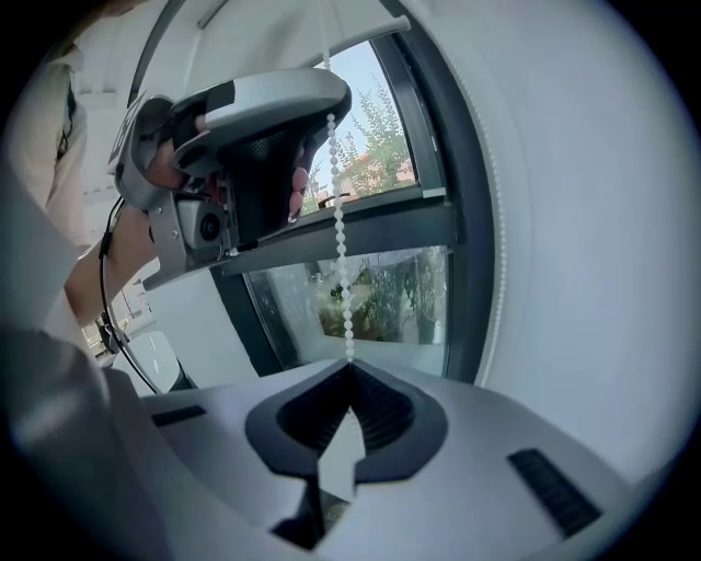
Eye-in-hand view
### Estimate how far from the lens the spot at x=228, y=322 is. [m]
0.544 meters

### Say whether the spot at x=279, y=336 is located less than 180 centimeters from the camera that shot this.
Yes

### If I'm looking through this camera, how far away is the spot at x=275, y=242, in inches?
14.8 inches

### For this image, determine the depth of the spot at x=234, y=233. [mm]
114 millimeters

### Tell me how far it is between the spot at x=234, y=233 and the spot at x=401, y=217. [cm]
23.1 centimeters

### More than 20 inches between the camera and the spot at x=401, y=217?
No

